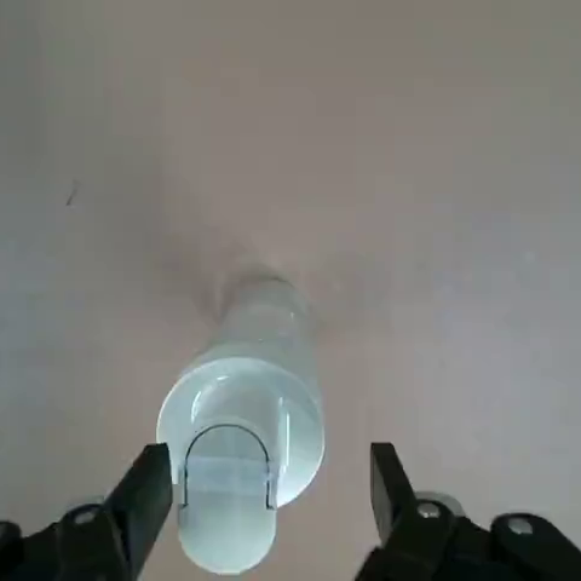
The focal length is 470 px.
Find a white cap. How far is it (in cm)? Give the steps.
Pixel: (226, 481)
Edges: (183, 499), (269, 499)
Size in pixels = 269 − 183 = 86 px
Real size ≈ 2.5 cm
Distance from the camera = focal length × real size ÷ size in pixels = 470 × 2.5 ÷ 86 = 13.7 cm
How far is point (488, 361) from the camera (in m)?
0.39
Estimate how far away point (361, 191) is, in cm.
36.7
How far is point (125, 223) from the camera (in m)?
0.37
